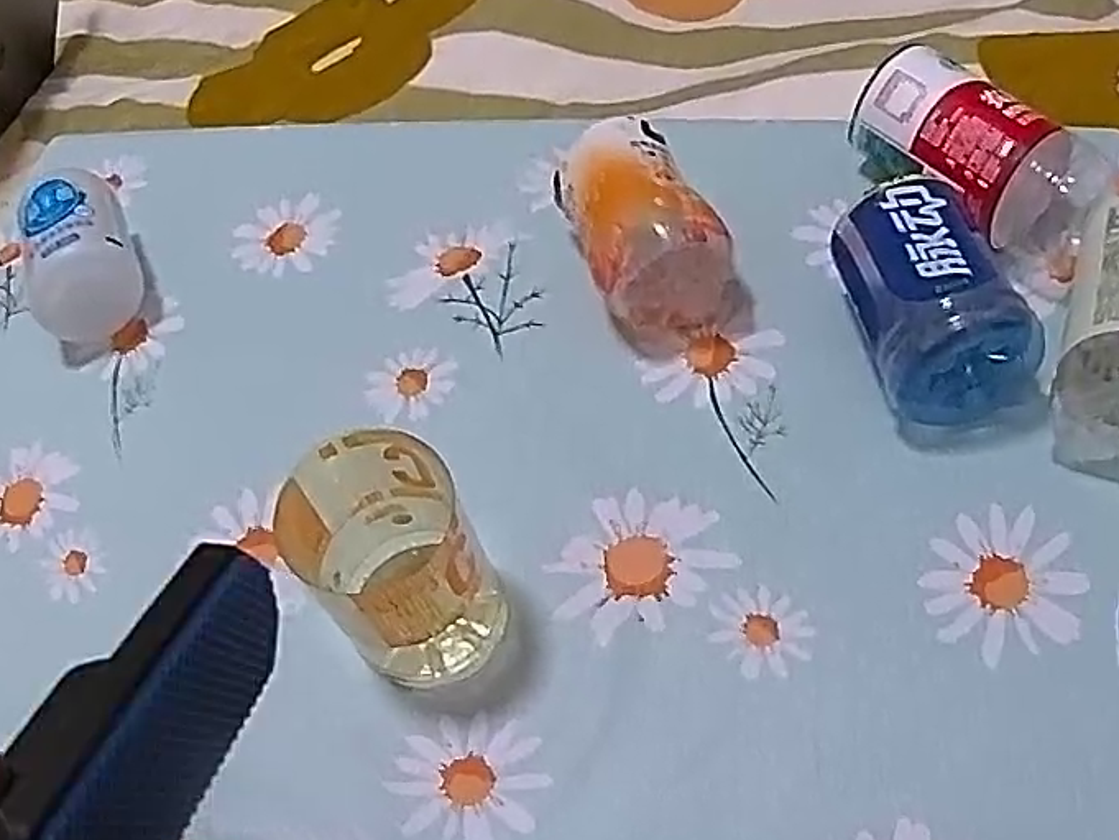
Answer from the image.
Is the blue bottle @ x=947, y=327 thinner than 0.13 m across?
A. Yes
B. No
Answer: A. Yes
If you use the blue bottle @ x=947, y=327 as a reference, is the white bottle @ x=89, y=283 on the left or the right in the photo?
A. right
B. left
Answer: B. left
